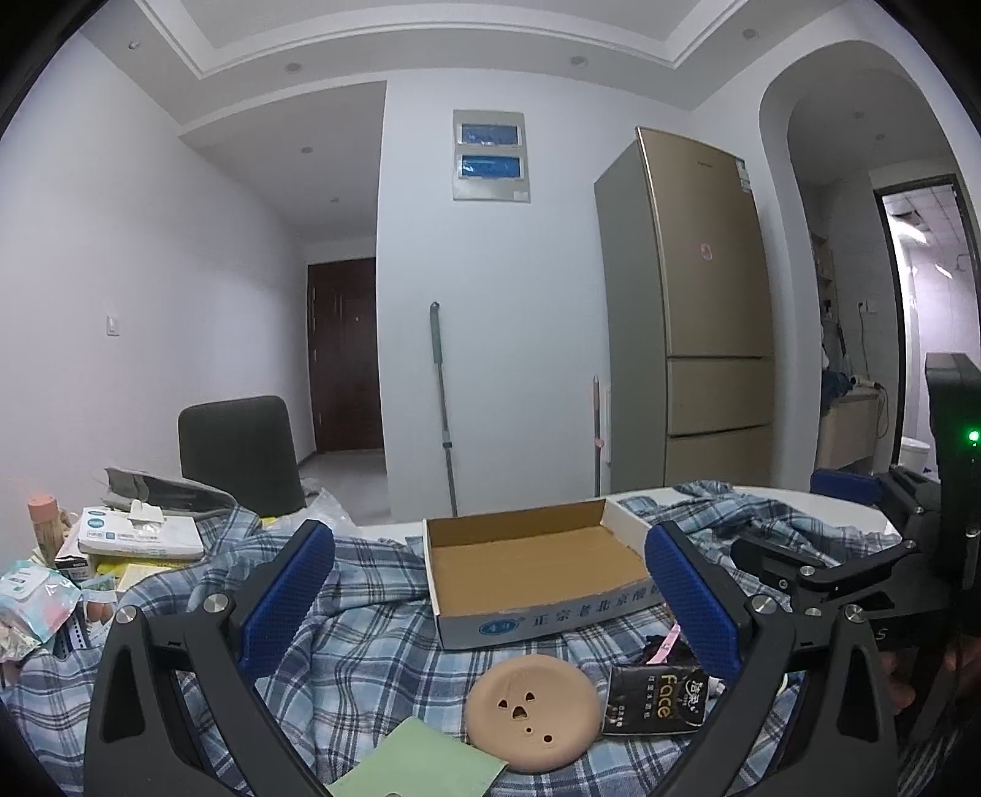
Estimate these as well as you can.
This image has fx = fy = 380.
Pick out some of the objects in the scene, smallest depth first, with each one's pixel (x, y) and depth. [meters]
beige round silicone disc: [534, 713], 0.170 m
open cardboard box: [495, 579], 0.366 m
clear plastic package: [325, 508], 0.471 m
dark gray chair: [244, 449], 0.880 m
beige refrigerator: [688, 300], 1.041 m
brown wooden door: [345, 392], 3.925 m

